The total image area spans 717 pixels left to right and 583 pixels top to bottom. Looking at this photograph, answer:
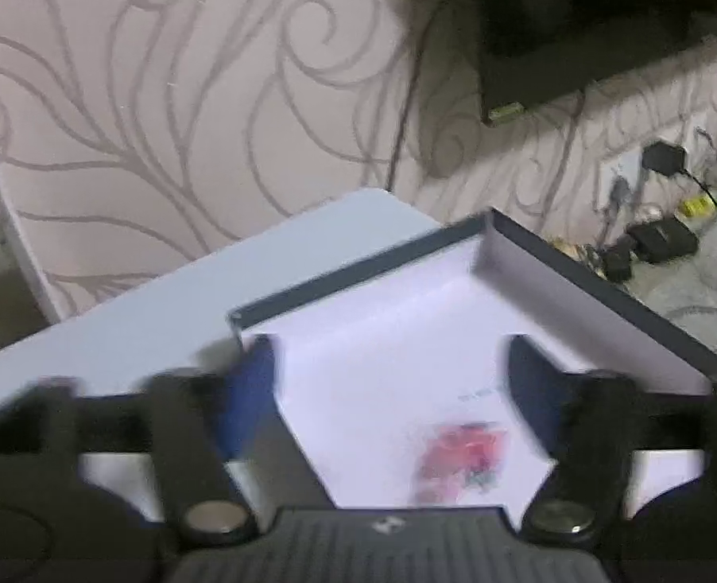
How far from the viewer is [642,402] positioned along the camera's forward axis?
88 mm

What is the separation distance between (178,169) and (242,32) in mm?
137

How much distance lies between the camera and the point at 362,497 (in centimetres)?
25.7

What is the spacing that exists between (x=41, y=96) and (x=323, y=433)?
0.357m

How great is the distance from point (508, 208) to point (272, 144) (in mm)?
358

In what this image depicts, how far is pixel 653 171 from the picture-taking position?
0.865 meters

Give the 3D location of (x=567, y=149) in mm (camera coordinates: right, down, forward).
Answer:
(293, -194, 774)

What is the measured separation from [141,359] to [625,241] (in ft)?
2.743

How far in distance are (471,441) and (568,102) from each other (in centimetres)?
61.0

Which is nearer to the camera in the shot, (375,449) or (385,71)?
(375,449)

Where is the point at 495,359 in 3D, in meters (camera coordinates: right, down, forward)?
(0.074, 0.038, 0.314)

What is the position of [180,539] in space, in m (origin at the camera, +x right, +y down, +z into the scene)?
(-0.021, 0.030, 0.063)

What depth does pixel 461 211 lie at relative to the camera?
0.727 meters

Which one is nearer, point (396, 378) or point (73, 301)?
point (396, 378)

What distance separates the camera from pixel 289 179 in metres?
0.583

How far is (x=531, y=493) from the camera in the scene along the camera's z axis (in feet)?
0.800

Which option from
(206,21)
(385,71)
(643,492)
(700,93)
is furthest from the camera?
(700,93)

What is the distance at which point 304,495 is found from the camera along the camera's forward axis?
26.6cm

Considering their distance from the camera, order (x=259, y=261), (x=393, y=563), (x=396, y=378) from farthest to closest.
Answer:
(x=259, y=261) > (x=396, y=378) > (x=393, y=563)

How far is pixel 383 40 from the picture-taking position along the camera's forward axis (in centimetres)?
55.7

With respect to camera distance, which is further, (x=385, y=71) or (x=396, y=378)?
(x=385, y=71)

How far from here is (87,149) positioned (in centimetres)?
46.4

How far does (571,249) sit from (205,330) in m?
0.629
